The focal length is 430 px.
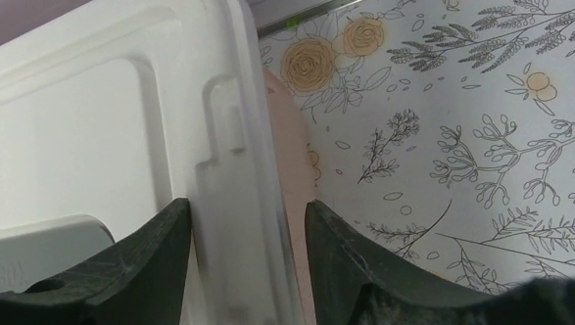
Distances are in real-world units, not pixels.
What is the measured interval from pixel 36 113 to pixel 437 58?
8.82 inches

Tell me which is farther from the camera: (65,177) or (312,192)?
(312,192)

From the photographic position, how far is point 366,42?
0.927ft

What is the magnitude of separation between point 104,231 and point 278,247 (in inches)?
2.70

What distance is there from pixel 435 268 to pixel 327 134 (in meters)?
0.106

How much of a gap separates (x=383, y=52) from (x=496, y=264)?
0.143 metres

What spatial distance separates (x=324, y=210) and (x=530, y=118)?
0.580 feet

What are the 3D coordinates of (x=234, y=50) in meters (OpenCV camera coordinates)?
(-0.018, -0.038, 0.143)

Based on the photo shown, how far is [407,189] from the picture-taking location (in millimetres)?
267

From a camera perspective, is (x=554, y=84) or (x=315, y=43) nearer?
(x=554, y=84)

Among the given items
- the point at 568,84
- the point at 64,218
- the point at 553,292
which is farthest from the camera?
the point at 568,84

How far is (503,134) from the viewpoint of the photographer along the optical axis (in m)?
0.252

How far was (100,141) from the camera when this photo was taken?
156mm

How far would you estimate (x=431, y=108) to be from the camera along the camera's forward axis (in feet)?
0.873

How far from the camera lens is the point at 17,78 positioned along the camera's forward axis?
0.174 m

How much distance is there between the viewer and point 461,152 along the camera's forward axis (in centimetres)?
25.8

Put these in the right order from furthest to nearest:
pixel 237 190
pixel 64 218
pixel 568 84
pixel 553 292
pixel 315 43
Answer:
pixel 315 43 > pixel 568 84 > pixel 64 218 > pixel 237 190 > pixel 553 292

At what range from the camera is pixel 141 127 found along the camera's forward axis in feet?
0.493

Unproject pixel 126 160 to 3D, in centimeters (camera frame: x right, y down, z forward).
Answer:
(-5.9, -0.1, 15.2)

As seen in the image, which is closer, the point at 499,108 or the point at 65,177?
the point at 65,177

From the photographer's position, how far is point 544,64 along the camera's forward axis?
0.812ft

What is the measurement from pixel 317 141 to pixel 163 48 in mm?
157

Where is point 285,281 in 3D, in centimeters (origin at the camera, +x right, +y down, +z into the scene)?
(-0.1, 3.7, 13.2)
